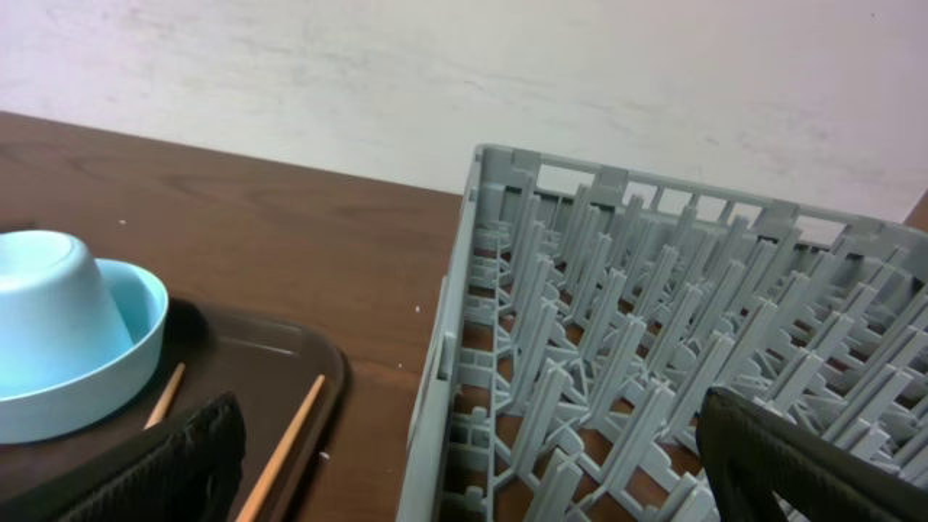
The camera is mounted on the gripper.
Query: If the cup at column 63, row 326 were nudged toward the picture's centre line, which way would it travel, left or right? Answer in JSON.
Result: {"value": "right"}
Query: If you rotated the image a half turn, which side of the chopstick at column 266, row 480 would the cup at column 63, row 326 be on, left or right? Answer in JSON.
Result: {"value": "right"}
Query: Which way should the gripper drift, right or left, to steer clear of the chopstick at column 266, row 480? Answer in JSON.
Result: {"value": "right"}
